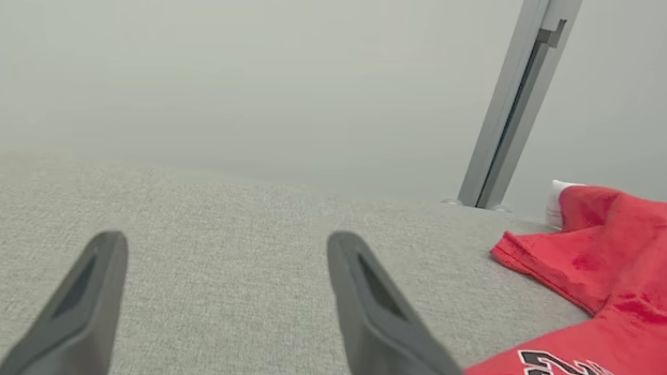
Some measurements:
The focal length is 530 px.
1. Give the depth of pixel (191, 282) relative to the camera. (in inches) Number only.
12.0
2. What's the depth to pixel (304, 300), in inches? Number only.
12.1
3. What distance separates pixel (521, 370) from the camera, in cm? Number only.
22.9
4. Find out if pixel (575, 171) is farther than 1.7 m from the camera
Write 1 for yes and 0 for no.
0
